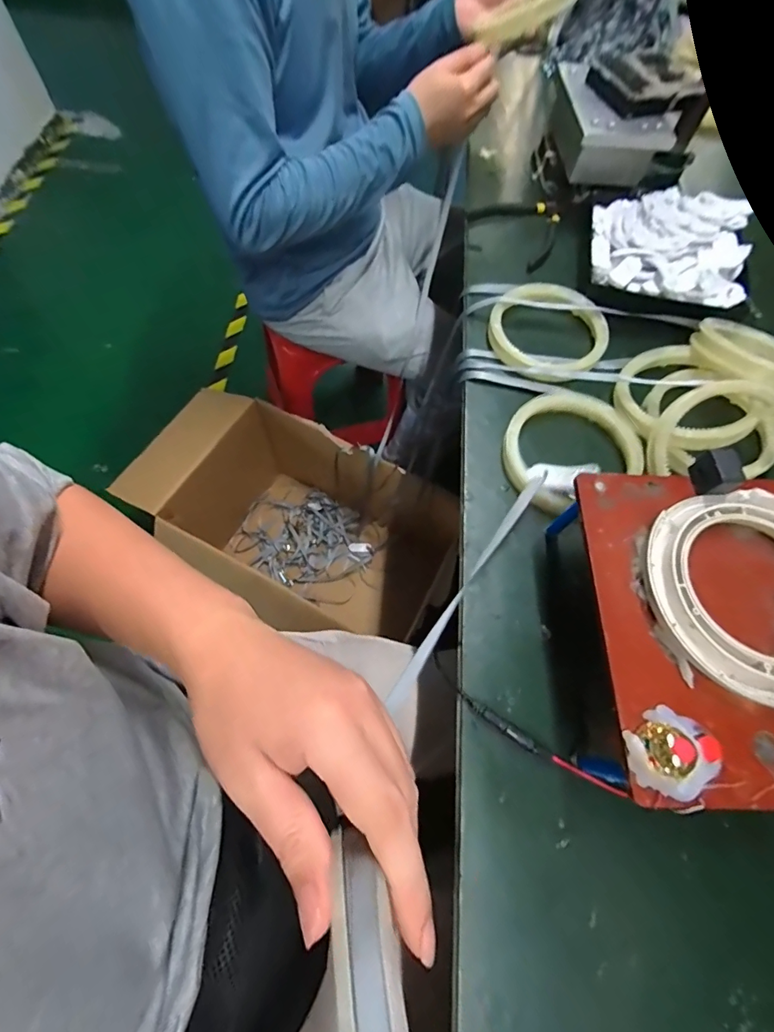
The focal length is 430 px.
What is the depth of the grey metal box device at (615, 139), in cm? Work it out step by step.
Edges: (549, 124), (676, 124)
Actual size ≈ 16.3 cm
Size in pixels = 676 - 549 = 127 px
Distance = focal length · actual size / size in pixels = 430 · 16.3 / 127 = 55.2 cm
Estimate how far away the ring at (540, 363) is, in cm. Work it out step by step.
Edges: (487, 332), (609, 332)
Actual size ≈ 13.2 cm
Size in pixels = 609 - 487 = 122 px
Distance = focal length · actual size / size in pixels = 430 · 13.2 / 122 = 46.5 cm
